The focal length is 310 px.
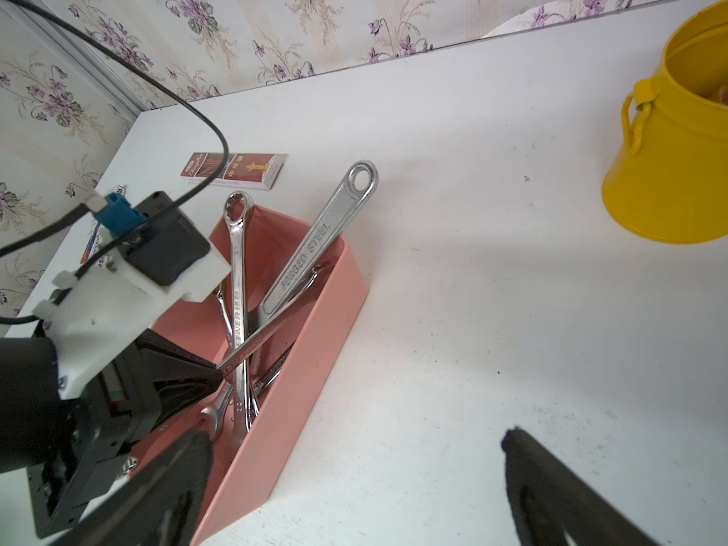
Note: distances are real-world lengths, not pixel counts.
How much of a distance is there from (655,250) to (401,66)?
0.375 m

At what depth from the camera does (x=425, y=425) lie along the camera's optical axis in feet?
0.835

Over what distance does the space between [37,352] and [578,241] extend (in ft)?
1.227

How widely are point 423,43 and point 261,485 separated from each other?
565mm

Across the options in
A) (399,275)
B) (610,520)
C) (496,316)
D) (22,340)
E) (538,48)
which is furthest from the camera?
(538,48)

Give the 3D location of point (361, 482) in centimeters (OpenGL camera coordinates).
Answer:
(-0.2, -16.1, -25.2)

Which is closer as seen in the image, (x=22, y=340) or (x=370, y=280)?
(x=22, y=340)

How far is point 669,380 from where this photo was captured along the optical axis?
223 millimetres

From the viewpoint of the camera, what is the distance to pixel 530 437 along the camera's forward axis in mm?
88

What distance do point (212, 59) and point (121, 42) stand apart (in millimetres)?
203

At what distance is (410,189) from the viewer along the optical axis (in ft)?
1.162

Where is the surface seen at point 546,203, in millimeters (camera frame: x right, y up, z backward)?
(171, 61, -299)

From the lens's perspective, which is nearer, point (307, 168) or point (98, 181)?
point (307, 168)

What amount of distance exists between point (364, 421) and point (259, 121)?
47.3cm

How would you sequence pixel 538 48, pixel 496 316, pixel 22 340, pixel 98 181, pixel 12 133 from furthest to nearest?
pixel 98 181, pixel 12 133, pixel 538 48, pixel 496 316, pixel 22 340

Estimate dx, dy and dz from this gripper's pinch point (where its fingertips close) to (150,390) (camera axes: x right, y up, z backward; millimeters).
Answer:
(-117, -12, -72)

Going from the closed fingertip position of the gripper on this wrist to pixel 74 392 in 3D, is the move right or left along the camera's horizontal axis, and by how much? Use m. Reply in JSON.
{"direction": "left", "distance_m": 0.138}

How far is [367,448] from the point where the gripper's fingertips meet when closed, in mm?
187

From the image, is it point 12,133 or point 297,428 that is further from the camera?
point 12,133

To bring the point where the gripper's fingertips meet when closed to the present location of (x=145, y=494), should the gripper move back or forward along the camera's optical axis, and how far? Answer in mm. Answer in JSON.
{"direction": "back", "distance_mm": 28}

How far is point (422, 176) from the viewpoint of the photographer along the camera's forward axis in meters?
0.356

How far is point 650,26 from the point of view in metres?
0.350

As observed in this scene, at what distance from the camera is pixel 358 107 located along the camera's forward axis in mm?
446

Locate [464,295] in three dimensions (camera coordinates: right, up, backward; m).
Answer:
(0.091, -0.019, -0.287)

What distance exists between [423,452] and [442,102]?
0.372m

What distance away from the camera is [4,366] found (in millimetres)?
126

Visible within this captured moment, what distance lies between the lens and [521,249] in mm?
288
